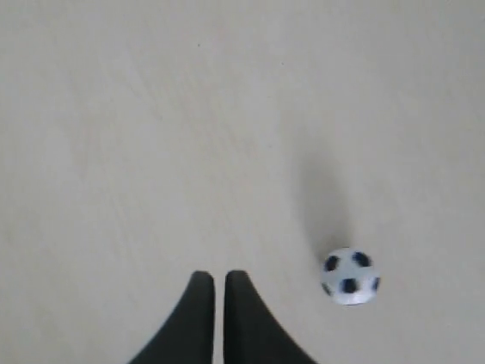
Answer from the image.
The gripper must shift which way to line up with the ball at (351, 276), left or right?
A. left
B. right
B. right
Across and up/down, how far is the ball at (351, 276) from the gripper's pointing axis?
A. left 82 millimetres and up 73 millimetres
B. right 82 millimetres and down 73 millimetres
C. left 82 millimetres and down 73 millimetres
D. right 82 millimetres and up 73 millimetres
B. right 82 millimetres and down 73 millimetres
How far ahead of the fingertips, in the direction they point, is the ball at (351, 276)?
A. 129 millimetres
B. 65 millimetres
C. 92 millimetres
A. 129 millimetres
